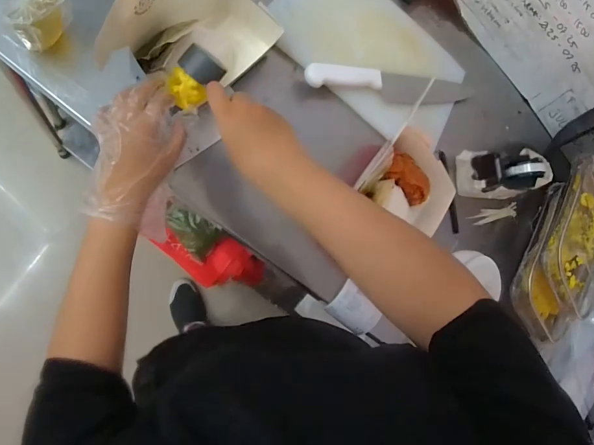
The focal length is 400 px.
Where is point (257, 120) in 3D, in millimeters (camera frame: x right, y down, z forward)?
(-37, -99, 377)

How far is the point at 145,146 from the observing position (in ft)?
1.251

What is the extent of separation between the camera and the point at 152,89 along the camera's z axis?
40.0 cm

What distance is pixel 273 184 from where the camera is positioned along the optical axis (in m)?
0.368

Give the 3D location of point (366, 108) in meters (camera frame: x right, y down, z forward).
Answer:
(0.109, -0.166, 0.576)

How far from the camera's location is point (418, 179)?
55.0cm

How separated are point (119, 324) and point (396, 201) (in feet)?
1.273

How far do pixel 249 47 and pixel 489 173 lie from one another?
0.434m

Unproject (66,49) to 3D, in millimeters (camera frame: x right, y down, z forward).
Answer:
(-317, -242, 451)

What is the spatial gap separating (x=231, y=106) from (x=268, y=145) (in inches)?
2.37

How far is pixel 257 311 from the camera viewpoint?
1304 mm

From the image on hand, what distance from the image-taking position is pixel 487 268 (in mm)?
624

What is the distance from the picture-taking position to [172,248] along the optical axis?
1.062 metres

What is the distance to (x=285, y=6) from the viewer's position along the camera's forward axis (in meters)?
0.569

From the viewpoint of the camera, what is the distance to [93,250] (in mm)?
355

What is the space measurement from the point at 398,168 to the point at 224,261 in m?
0.677

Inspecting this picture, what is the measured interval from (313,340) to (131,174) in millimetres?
1369
